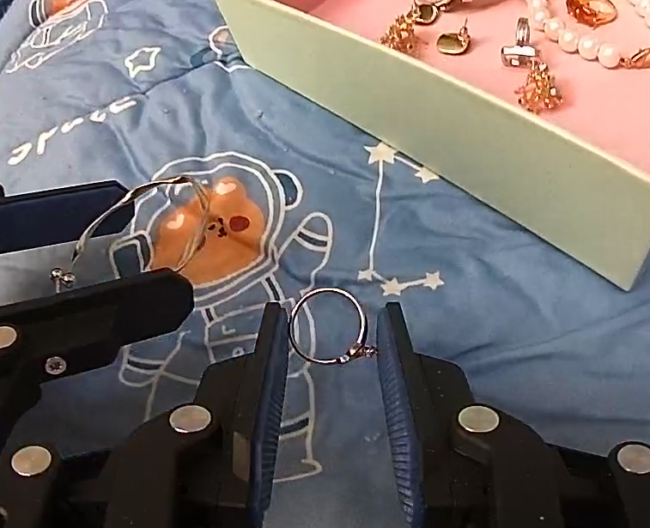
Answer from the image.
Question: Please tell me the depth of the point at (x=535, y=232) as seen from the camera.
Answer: It's about 15.3 centimeters away.

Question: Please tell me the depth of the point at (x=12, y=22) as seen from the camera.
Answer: It's about 31.2 centimeters away.

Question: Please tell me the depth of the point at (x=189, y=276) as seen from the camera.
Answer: It's about 18.1 centimeters away.

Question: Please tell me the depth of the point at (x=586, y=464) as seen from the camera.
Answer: It's about 7.5 centimeters away.

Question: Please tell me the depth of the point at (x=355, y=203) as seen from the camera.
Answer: It's about 17.8 centimeters away.

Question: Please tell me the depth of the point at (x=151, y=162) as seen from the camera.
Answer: It's about 21.2 centimeters away.

